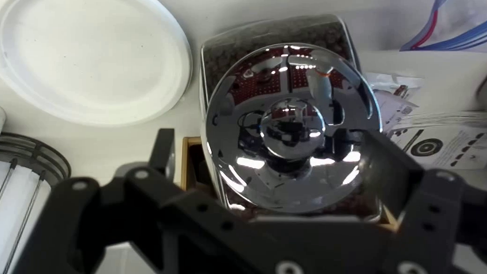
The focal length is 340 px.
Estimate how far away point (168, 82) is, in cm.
42.0
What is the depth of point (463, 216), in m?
0.112
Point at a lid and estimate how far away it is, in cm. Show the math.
Location: (293, 106)
Endpoints: (261, 206), (320, 47)
Apparent size = √((320 − 261)² + (206 − 47)²) = 170 px
Real size ≈ 12.8 cm
Depth = focal length × real size ÷ apparent size = 340 × 12.8 ÷ 170 = 25.6 cm
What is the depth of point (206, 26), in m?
0.373
